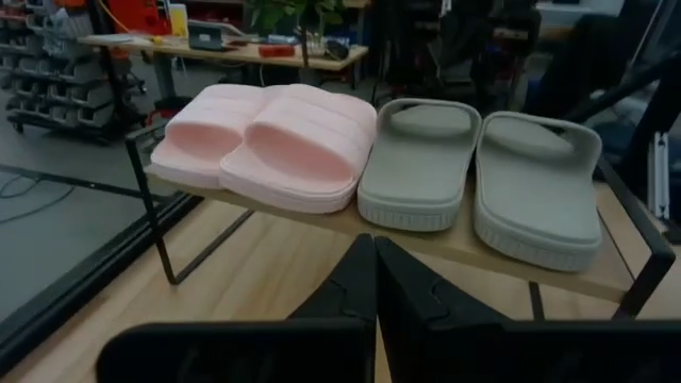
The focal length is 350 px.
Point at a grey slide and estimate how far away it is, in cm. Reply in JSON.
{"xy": [412, 184], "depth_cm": 26.1}
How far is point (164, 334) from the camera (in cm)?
3.4
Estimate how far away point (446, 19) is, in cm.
50.8
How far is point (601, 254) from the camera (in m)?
0.243
